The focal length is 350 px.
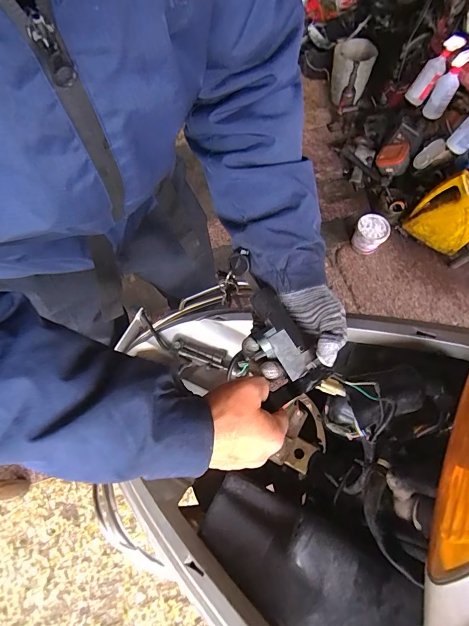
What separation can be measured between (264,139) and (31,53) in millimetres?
228

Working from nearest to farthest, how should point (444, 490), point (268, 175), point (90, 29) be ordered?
point (90, 29), point (444, 490), point (268, 175)

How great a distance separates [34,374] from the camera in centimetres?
22.9

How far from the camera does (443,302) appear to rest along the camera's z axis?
1.30 metres

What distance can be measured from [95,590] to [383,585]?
982 mm

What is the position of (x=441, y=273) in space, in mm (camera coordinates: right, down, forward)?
(807, -152, 1356)

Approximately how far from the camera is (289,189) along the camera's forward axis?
0.35 metres

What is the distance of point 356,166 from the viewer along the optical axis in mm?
1528

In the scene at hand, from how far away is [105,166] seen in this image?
0.21 metres

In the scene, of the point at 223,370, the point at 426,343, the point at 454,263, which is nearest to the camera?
the point at 426,343

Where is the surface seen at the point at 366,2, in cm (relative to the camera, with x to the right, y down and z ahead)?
(66.3, -155.7, 174.5)

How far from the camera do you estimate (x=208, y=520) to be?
0.45 m

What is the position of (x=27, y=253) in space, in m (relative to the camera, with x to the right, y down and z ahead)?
(-0.259, -0.074, 0.435)

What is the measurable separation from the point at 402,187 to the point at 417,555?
59.93 inches

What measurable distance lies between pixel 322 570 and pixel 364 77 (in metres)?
1.94

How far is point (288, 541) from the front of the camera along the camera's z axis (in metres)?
0.40

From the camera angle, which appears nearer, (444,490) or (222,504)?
(444,490)

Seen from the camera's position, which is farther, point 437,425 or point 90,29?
point 437,425

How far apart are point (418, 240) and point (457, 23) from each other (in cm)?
72.1

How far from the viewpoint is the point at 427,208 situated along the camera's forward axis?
126.5 centimetres

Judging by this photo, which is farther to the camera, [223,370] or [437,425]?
[223,370]

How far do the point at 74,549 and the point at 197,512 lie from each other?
71.1 cm

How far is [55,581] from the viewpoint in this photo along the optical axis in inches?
39.40
